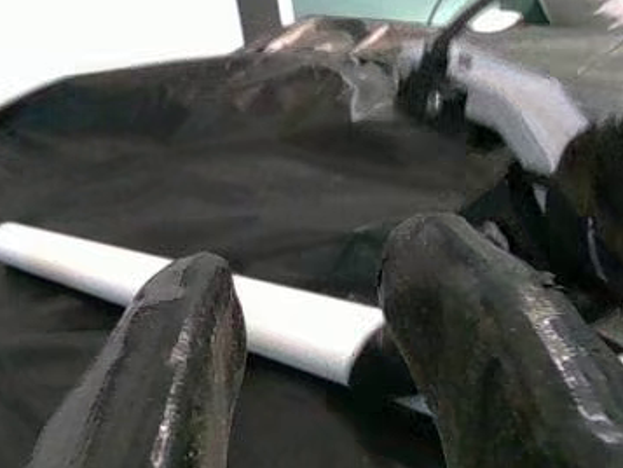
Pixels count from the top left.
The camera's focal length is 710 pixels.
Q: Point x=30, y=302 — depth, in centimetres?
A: About 38.2cm
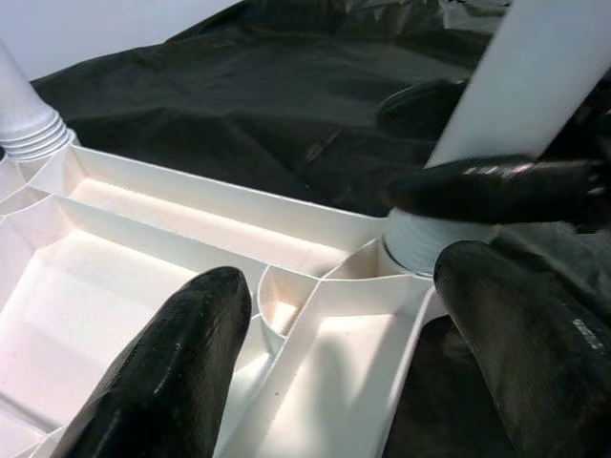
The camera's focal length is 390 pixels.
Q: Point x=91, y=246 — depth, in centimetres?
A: About 25.8cm
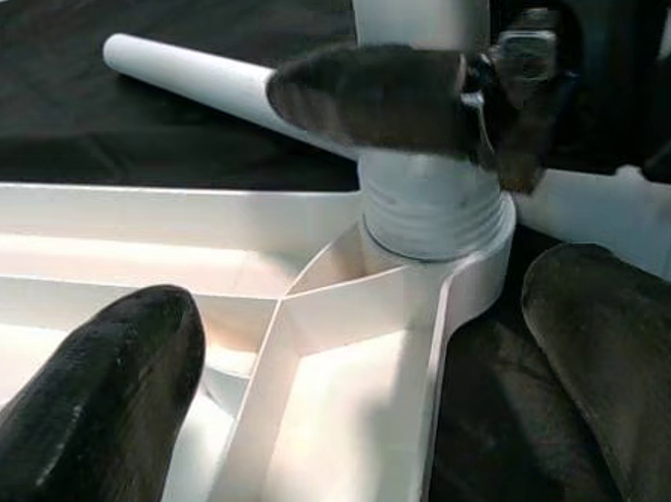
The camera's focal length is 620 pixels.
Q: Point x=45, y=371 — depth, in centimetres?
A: About 7.0cm
